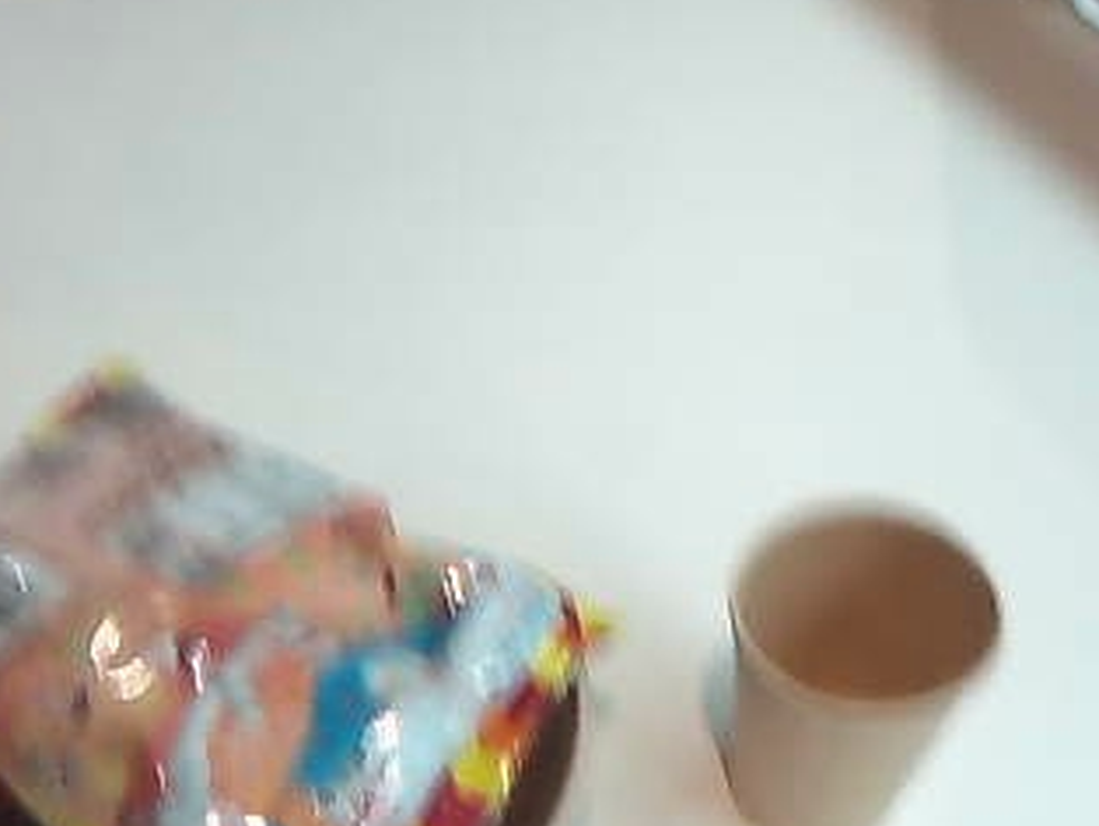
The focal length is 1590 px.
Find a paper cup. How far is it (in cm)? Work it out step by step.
Position in the image: (866, 617)
Endpoints: (739, 805), (923, 524)
Span in pixels = √((923 − 739)² + (805 − 524)²) = 336 px
Real span ≈ 10.1 cm
Distance = focal length × real span ÷ span in pixels = 1590 × 10.1 ÷ 336 = 47.8 cm
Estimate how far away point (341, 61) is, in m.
0.719
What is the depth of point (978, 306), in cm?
66.6
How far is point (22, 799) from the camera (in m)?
0.371
